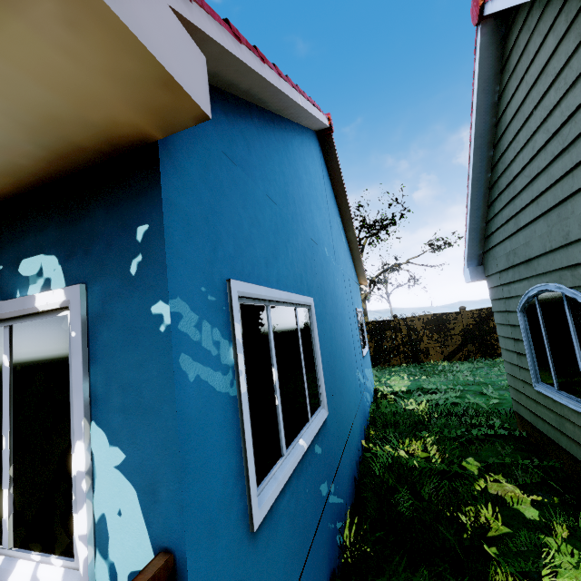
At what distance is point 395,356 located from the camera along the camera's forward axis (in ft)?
48.5

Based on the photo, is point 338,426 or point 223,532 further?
point 338,426

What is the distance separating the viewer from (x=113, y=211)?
1422mm

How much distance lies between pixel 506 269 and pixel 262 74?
521 cm

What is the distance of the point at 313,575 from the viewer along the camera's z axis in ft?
7.67

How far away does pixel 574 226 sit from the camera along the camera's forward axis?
3.21 meters

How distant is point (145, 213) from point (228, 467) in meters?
1.32

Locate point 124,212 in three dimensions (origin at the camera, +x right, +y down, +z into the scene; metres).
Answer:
(-0.80, -0.37, 1.40)

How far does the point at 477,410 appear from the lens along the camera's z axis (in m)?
6.75

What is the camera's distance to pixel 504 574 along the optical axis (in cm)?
264

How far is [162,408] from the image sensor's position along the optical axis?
1.24 meters

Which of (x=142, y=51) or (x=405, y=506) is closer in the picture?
(x=142, y=51)

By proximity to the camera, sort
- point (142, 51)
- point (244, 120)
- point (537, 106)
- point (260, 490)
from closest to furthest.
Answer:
point (142, 51) → point (260, 490) → point (244, 120) → point (537, 106)

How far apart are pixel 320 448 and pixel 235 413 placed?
5.92 ft

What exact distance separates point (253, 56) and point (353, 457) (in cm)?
520

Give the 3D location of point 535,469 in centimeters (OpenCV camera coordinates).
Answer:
(360, 264, 427)

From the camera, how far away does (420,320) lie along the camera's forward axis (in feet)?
47.8

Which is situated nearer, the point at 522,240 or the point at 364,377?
the point at 522,240

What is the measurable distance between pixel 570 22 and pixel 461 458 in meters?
5.97

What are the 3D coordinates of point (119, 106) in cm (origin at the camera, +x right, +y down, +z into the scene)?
(-67, -72, 114)

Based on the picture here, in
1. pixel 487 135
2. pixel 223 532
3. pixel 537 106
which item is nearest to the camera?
pixel 223 532

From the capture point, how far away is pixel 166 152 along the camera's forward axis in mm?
1410

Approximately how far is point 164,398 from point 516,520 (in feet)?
14.9
